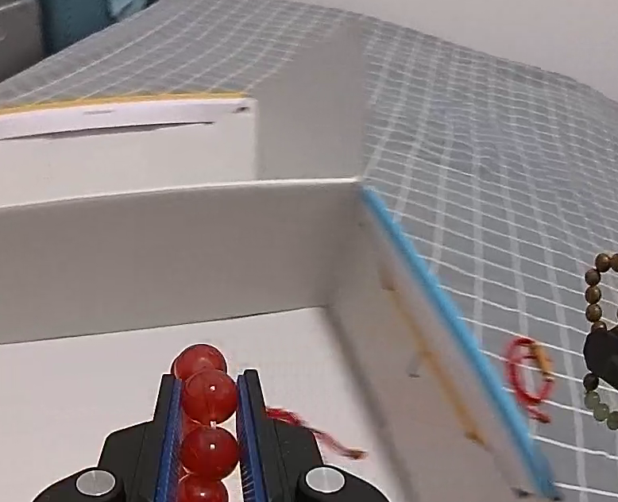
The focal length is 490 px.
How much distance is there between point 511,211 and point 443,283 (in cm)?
23.9

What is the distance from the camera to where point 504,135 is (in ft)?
2.823

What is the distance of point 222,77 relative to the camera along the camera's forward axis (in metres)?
0.830

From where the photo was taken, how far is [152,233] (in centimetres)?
28.5

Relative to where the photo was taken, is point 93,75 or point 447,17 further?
point 447,17

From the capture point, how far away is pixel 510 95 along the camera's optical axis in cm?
100.3

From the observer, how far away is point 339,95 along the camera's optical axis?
34.9 cm

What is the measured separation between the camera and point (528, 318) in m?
0.449

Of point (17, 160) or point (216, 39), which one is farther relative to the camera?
point (216, 39)

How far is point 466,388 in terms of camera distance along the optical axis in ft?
0.767

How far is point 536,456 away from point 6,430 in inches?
11.90

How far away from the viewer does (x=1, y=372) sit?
10.95 inches

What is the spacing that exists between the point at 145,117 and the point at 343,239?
0.871ft

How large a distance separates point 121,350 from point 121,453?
0.845 feet

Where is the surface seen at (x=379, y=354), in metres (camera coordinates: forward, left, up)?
(0.319, -0.048, -0.068)

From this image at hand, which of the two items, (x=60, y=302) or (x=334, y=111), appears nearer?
(x=60, y=302)

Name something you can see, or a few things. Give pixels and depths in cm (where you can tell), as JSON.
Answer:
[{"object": "red bead bracelet", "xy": [206, 451]}, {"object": "open white box", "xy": [100, 260], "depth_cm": 28.3}]

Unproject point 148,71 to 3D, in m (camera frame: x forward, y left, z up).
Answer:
(0.810, 0.277, 0.331)
